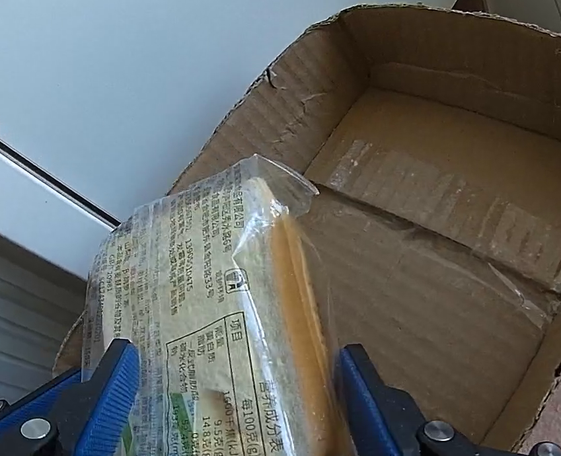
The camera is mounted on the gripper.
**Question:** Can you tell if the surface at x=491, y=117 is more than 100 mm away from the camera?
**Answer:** Yes

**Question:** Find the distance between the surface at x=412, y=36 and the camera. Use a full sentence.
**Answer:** Relative to the camera, the surface at x=412, y=36 sits at a depth of 190 mm.

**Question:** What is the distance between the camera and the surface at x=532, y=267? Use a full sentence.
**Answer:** The depth at the surface at x=532, y=267 is 149 mm.

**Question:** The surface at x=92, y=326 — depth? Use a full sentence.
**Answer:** The distance between the camera and the surface at x=92, y=326 comes out to 140 mm.

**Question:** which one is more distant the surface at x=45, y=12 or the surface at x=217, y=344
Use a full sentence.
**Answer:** Between the surface at x=45, y=12 and the surface at x=217, y=344, the object deeper in the scene is the surface at x=45, y=12.

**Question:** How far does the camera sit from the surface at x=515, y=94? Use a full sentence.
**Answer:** The depth of the surface at x=515, y=94 is 170 mm.

